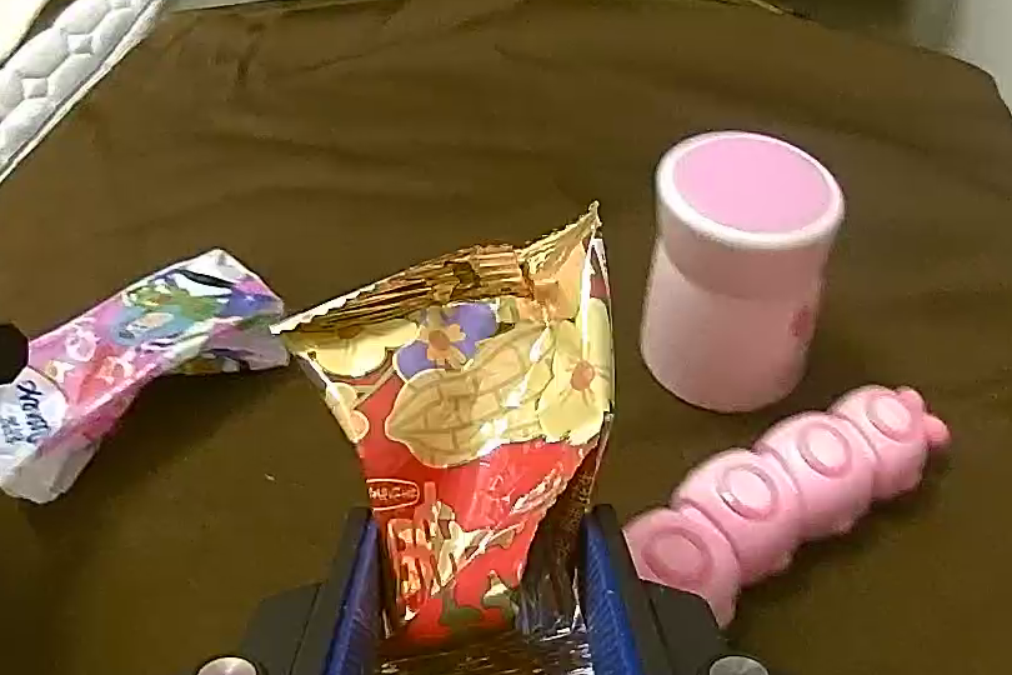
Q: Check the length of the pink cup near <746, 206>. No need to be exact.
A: 3 inches
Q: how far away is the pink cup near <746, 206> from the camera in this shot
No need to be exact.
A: 7 inches
